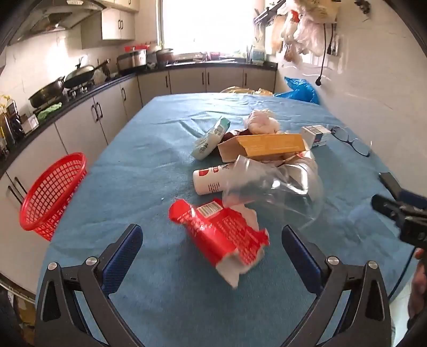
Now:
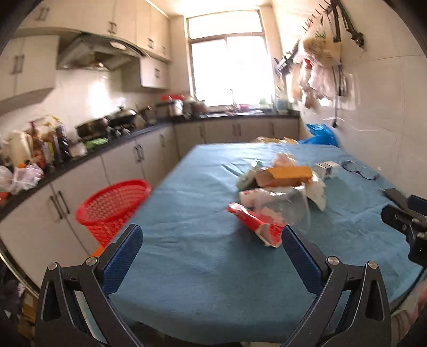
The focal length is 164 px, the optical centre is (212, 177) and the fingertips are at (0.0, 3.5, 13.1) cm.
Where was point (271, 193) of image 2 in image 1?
[241, 174]
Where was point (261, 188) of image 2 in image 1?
[226, 165]
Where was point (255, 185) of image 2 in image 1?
[217, 157]
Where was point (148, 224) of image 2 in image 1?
[76, 226]
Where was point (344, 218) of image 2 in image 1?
[340, 214]
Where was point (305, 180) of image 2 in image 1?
[293, 155]
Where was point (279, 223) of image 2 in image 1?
[254, 226]
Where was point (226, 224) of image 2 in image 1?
[173, 226]
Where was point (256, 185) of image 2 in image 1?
[219, 158]
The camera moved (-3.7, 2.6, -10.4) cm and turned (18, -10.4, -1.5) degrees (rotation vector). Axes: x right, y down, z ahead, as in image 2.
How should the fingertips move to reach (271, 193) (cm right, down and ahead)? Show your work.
Same point in image 1: (241, 174)
Lens distortion: small
Without the rotation = (241, 174) rotated by (-18, 10.4, 1.5) degrees = (275, 230)
Parallax in y = 230 - 193 = 37 px
Pixels from centre = 230 - 177 = 53 px
Depth = (focal length * move down - pixels from centre * move ahead) / parallax = (164 * 2.6 - 53 * (-10.4)) / 37 = (426.4 - (-551.2)) / 37 = 977.6 / 37 = 26.4 cm
Right of the camera ≈ 10.0 cm
Down from the camera ≈ 2.7 cm
Offset = (right, down, depth) - fingertips = (10.0, 2.7, 26.4) - (0.0, 3.5, 13.1) = (10.0, -0.8, 13.3) cm
Between the fingers? no
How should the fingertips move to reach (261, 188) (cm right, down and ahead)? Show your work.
Same point in image 1: (226, 165)
Lens distortion: small
Without the rotation = (226, 165) rotated by (-18, 10.4, 1.5) degrees = (258, 219)
Parallax in y = 219 - 188 = 31 px
Pixels from centre = 219 - 177 = 42 px
Depth = (focal length * move down - pixels from centre * move ahead) / parallax = (164 * 2.6 - 42 * (-10.4)) / 31 = (426.4 - (-436.8)) / 31 = 863.2 / 31 = 27.8 cm
Right of the camera ≈ 8.7 cm
Down from the camera ≈ 1.9 cm
Offset = (right, down, depth) - fingertips = (8.7, 1.9, 27.8) - (0.0, 3.5, 13.1) = (8.7, -1.6, 14.7) cm
Between the fingers? no
